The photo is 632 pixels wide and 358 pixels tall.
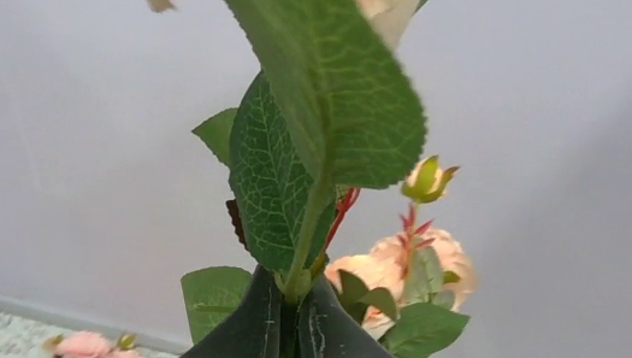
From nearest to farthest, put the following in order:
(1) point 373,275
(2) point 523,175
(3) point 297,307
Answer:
1. (3) point 297,307
2. (1) point 373,275
3. (2) point 523,175

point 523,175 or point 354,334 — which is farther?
point 523,175

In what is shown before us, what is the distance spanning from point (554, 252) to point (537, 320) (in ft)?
0.344

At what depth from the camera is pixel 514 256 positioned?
0.667 m

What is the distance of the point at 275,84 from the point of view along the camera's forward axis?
0.280 ft

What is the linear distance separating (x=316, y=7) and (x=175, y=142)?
25.72 inches

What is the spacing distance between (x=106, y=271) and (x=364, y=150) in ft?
2.644

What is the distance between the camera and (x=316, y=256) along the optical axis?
0.113m

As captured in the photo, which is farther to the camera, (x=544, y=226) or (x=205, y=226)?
(x=205, y=226)

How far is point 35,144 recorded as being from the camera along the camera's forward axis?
735 millimetres

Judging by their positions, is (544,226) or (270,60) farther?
(544,226)

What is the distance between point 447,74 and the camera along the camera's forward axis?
601 millimetres

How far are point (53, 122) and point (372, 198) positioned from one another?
0.452 meters

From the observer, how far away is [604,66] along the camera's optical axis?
0.566m

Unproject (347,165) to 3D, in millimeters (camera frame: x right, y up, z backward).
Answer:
(5, 2, -91)

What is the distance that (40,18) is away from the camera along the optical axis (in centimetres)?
66.1

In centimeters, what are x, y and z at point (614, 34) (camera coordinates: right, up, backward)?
(30.6, 14.7, -55.4)

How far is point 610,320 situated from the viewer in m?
0.675

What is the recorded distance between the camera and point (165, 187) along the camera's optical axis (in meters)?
0.721

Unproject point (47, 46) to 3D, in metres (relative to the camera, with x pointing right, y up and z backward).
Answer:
(-0.350, 0.172, -0.673)

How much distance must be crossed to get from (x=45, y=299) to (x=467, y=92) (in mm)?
745

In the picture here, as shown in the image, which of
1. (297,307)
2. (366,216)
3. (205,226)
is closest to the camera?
(297,307)

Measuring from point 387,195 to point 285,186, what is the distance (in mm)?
566
